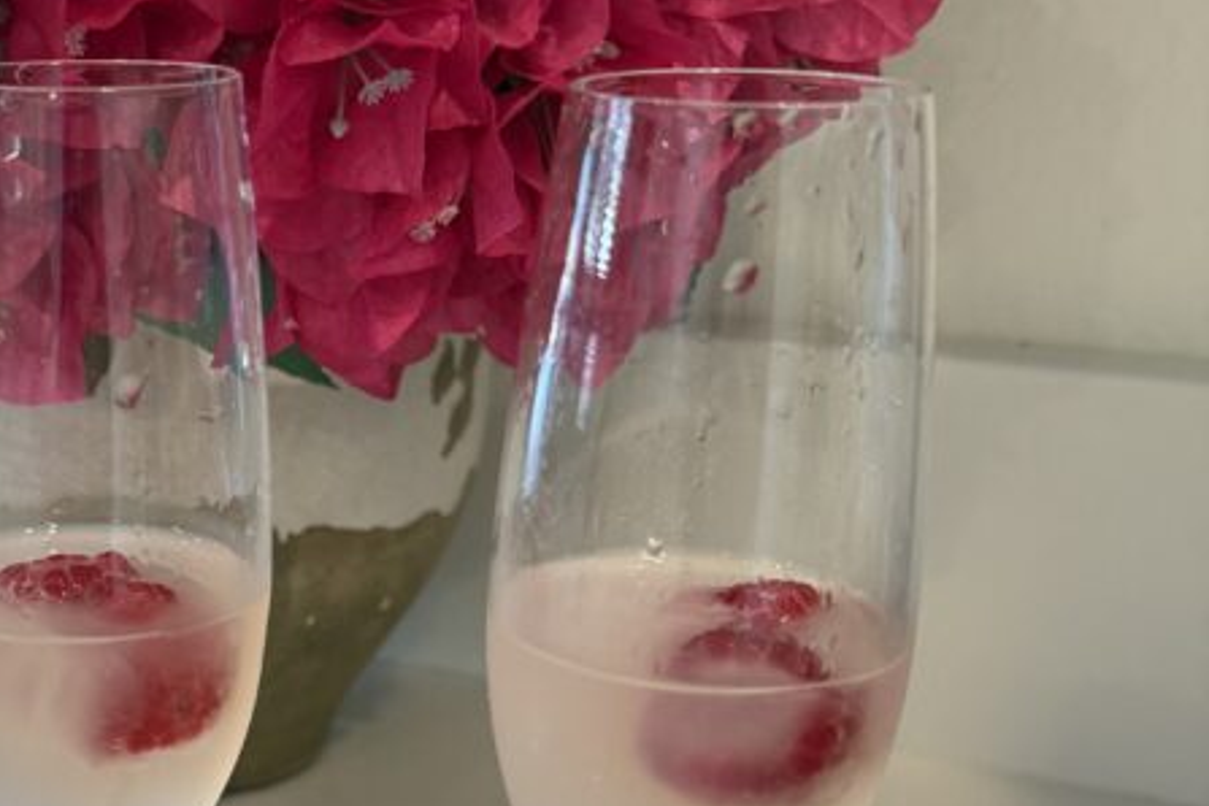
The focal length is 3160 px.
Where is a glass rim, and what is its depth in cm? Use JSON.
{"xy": [742, 87], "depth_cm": 42.0}
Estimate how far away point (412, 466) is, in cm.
62.1
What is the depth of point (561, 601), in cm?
43.3
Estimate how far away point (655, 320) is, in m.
0.420
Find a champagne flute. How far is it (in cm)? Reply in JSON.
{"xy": [691, 701], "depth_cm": 41.7}
